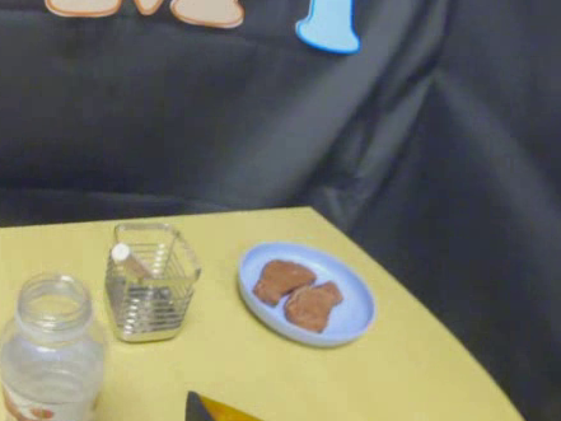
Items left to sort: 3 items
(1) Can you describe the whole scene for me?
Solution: A pale yellow tabletop stands against a dark, creased backdrop with some colourful cutout shapes along the top. On it are a clear open jar, a small metal basket with a whitish-tipped stick inside, and a light blue plate carrying two brown lumps. Part of a dark and orange-yellow object pokes in at the bottom edge.
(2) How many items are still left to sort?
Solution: There are 3 items left to sort.
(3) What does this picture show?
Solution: A yellowish table holds a clear jar, a small wire basket and a light blue plate with two brown pieces on it, in front of a dark cloth backdrop.
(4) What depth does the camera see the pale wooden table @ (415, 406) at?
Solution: 42.1cm
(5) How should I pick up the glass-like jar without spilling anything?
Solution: Grip it gently around the body and keep it upright, since its top looks open.
